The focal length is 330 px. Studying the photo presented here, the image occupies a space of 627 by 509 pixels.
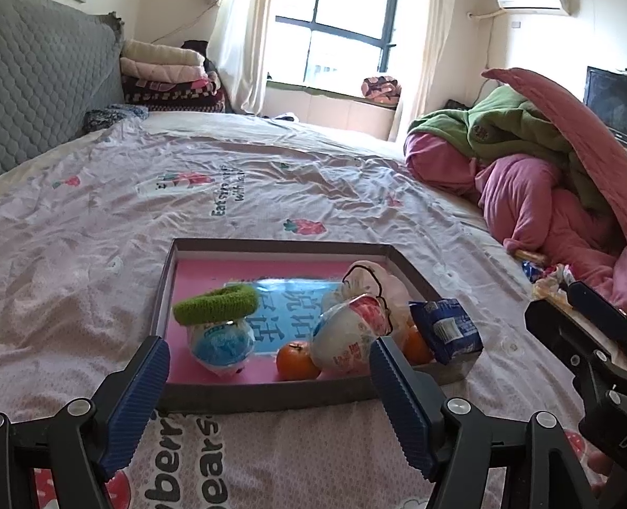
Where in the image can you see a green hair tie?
(217, 305)

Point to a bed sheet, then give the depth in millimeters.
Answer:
[77,262], 315 millimeters

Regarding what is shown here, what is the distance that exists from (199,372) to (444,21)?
3.530 m

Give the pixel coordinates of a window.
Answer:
(341, 9)

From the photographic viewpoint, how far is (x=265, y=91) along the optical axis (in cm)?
263.3

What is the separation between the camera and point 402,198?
0.773 meters

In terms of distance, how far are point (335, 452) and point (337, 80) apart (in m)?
3.740

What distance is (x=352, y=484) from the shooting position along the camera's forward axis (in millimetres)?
184

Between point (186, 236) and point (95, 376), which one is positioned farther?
point (186, 236)

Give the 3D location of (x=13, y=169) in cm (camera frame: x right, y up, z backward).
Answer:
(-74.6, 22.2, -53.8)

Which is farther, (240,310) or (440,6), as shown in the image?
(440,6)

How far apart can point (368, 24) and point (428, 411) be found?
4.007 m

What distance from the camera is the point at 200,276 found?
1.196ft

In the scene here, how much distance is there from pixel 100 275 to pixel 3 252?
0.172 metres

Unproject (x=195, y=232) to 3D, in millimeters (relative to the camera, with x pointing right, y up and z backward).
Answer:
(-172, 32, -453)

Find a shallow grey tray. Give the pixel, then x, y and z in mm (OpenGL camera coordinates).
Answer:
(257, 396), at (-38, -103, -217)

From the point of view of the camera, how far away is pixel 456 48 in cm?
266.2

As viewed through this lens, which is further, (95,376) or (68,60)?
(68,60)

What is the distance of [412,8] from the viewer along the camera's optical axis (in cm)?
256.1

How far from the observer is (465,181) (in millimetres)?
927

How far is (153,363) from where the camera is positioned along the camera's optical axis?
3.66 inches
